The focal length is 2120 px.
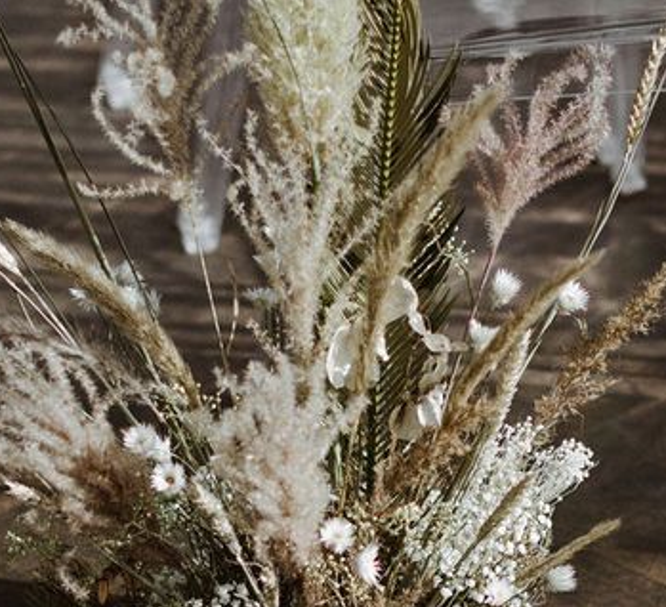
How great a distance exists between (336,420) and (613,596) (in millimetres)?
568

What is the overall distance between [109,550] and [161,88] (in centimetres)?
41

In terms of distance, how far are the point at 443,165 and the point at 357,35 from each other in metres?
0.18

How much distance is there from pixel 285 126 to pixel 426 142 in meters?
0.17

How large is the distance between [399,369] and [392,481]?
10cm

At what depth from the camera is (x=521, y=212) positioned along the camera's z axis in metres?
2.87

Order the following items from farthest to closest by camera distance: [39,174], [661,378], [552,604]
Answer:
[39,174]
[661,378]
[552,604]

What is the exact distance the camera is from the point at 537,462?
6.34 ft

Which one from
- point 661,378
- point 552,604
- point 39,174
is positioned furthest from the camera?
point 39,174

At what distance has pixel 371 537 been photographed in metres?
1.78

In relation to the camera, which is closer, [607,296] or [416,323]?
[416,323]

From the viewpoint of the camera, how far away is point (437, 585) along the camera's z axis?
1853mm

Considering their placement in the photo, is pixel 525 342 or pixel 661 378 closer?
pixel 525 342

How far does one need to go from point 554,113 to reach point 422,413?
62 cm

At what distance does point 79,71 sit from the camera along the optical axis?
3.37m

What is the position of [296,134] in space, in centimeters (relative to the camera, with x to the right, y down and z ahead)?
(-3, -13, 163)

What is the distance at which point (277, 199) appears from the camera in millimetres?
1880

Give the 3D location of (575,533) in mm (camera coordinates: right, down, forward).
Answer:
(255, 242, 2225)

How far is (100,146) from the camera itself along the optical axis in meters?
3.18

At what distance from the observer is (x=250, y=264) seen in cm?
278

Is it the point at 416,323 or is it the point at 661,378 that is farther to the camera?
the point at 661,378

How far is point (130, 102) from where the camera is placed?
322cm

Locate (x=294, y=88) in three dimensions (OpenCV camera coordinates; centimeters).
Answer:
(-3, -16, 160)
